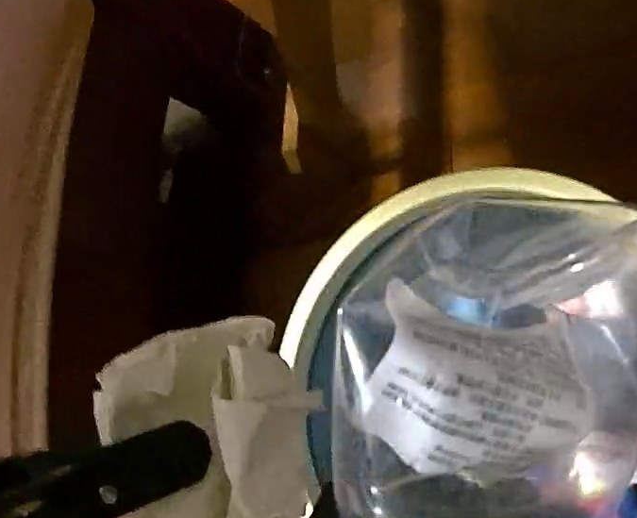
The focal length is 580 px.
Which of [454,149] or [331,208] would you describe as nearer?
[454,149]

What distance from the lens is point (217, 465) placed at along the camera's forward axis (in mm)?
163

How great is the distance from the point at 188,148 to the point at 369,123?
0.31m

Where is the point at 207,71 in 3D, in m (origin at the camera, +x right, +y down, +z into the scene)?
(-0.158, -0.247, 0.732)

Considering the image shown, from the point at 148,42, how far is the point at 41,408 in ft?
1.41

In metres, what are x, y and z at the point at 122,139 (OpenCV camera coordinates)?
(-0.223, -0.134, 0.608)

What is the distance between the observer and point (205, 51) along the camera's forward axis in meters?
0.72

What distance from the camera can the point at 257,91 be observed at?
79.7 centimetres

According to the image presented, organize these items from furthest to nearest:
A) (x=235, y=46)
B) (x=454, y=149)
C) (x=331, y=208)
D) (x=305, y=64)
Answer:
(x=235, y=46)
(x=331, y=208)
(x=454, y=149)
(x=305, y=64)

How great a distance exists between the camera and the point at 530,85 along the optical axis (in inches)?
21.51

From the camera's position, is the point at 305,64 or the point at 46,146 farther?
the point at 46,146

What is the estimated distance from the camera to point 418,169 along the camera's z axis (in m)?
0.60

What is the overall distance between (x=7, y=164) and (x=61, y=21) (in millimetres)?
170

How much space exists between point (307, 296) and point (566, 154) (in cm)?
32.4

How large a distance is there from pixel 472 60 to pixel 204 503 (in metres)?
0.56

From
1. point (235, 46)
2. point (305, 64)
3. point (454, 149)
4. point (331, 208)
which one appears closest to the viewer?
point (305, 64)

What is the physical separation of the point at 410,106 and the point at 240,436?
1.763 ft

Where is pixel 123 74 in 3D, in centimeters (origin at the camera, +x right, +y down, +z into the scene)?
(-23.3, -21.1, 61.3)

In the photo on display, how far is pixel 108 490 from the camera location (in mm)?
134

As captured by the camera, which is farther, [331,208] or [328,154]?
[331,208]

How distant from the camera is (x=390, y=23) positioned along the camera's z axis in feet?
2.24

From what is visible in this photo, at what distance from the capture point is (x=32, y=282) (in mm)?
469

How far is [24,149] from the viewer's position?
475 mm
